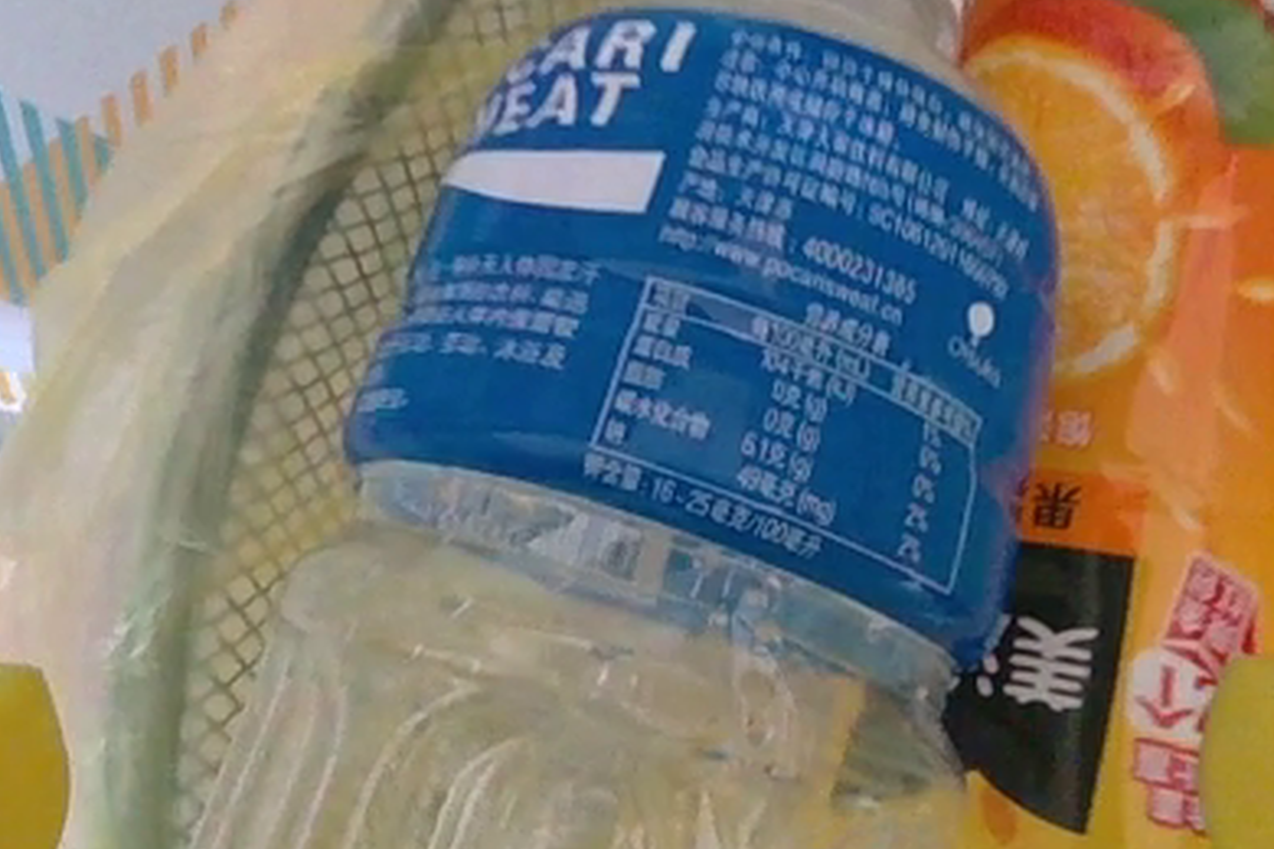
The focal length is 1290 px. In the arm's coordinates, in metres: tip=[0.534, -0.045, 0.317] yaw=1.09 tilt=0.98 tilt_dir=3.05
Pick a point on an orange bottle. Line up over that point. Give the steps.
Orange bottle: pixel (1193, 308)
Going straight down, the gripper lands at: (630, 731)
Gap right in the picture ≈ 0.038 m
Gap up in the picture ≈ 0.044 m
Picture right, in the arm's axes = (cos(yaw), sin(yaw)) = (cos(1.09), sin(1.09)) = (0.462, 0.887)
Picture up, in the arm's axes = (-sin(yaw), cos(yaw)) = (-0.887, 0.462)
Move = gap right · picture right + gap up · picture up = 0.038 · (0.462, 0.887) + 0.044 · (-0.887, 0.462) = (-0.021, 0.054) m
Goal = tip + move = (0.534, -0.045) + (-0.021, 0.054) = (0.513, 0.009) m
Distance to move = √((-0.021)² + 0.054²) = 0.058 m
Lined up before moving (within 0.02 m)? 0.058 ≥ 0.02, so no
